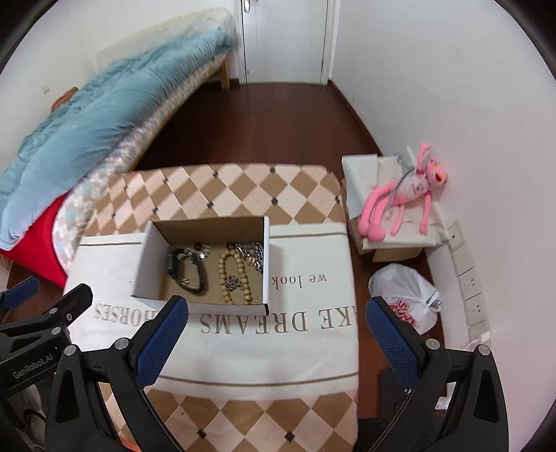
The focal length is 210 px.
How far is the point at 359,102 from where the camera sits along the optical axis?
1248 mm

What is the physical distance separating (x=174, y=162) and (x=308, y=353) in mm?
1252

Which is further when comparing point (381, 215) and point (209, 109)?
point (209, 109)

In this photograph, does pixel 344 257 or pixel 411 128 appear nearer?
pixel 344 257

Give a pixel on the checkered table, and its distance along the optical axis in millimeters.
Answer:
[243, 195], 398 millimeters

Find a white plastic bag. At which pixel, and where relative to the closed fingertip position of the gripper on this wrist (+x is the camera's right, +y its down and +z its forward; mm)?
[407,296], offset (415, 153, 442)

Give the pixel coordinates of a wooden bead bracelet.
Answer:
(235, 278)

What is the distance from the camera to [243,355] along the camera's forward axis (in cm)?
25.4

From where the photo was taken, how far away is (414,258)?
29.48 inches

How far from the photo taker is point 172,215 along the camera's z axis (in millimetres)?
375

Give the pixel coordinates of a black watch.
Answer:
(186, 271)

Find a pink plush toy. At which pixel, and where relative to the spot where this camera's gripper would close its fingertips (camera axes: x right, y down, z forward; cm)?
(403, 195), offset (46.4, -18.7, 54.4)

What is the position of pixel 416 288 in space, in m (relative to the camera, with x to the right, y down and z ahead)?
(0.459, 0.169, 0.576)

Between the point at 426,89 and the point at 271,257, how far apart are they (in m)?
0.900

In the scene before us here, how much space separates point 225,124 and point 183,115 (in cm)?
49.9

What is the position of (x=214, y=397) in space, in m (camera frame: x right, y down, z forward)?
(-0.082, 0.217, 0.219)

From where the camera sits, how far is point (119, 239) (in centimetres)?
34.7

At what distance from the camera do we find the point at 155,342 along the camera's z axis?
7.0 cm

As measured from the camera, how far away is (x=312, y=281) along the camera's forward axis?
312 millimetres

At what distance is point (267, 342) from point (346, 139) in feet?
4.477

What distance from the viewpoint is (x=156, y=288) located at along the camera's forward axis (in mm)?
285

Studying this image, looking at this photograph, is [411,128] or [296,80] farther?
[296,80]

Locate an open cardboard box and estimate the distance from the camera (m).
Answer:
(148, 257), 0.270 m
